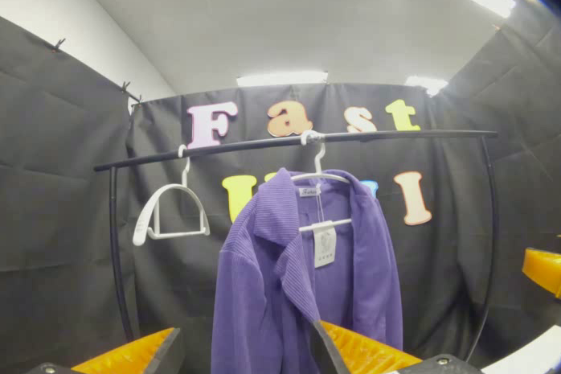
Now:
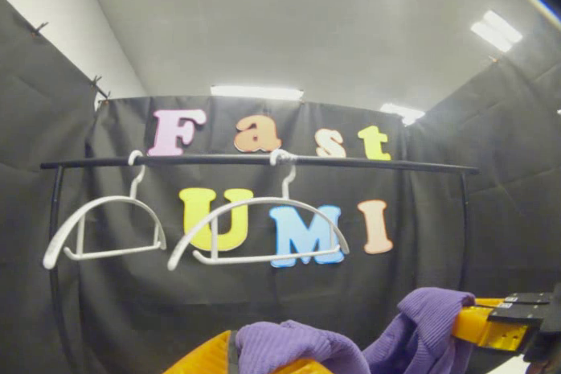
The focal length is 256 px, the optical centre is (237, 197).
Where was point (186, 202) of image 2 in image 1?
[229, 189]
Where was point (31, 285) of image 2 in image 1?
[90, 284]
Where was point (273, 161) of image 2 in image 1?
[304, 140]
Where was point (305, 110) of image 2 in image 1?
[331, 91]
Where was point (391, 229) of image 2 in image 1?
[428, 199]
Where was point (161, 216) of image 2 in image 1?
[205, 205]
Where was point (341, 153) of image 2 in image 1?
[371, 128]
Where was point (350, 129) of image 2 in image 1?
[378, 105]
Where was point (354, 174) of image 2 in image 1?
[386, 148]
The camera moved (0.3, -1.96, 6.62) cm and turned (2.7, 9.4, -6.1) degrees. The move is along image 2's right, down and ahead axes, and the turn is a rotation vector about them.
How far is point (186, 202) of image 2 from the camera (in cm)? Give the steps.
In image 1: (229, 189)
Lens distortion: small
Corrected for the turn = (229, 189) rotated by (-2.7, -9.4, 6.1) degrees = (187, 198)
Disparity in y = 198 - 202 = -4 px, too small to triangulate
Estimated depth ≈ 114.6 cm
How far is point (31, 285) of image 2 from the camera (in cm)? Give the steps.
In image 1: (90, 284)
Lens distortion: too large to triangulate
Estimated depth ≈ 71.7 cm
